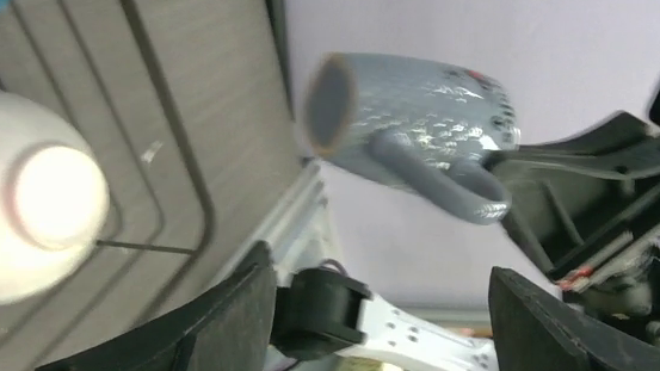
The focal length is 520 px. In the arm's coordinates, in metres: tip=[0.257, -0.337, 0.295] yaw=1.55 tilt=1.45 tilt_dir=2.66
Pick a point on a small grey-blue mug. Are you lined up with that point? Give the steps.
Small grey-blue mug: at (407, 119)
Spot straight below the gripper: left of the picture
Offset right in the picture ≈ 0.065 m
Offset up in the picture ≈ 0.072 m
Picture right, in the arm's axes = (cos(yaw), sin(yaw)) = (cos(1.55), sin(1.55)) = (0.021, 1.000)
Picture up, in the arm's axes = (-sin(yaw), cos(yaw)) = (-1.000, 0.021)
Move = offset right × picture right + offset up × picture up = 0.065 × (0.021, 1.000) + 0.072 × (-1.000, 0.021) = (-0.071, 0.067) m
Goal = tip + move = (0.257, -0.337) + (-0.071, 0.067) = (0.186, -0.270) m
Length of the move = √((-0.071)² + 0.067²) = 0.098 m
Lined up (within 0.02 m)? 0.098 ≥ 0.02, so no
